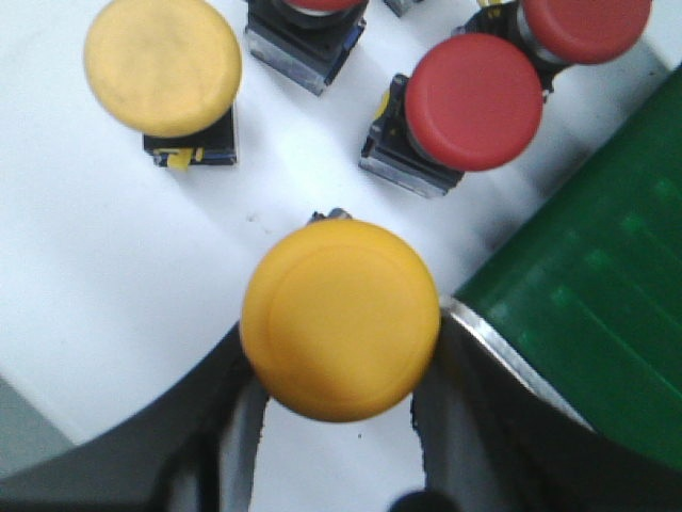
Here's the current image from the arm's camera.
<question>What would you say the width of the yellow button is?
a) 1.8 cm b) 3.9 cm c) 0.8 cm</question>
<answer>b</answer>
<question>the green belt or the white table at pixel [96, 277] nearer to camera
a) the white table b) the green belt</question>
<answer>b</answer>
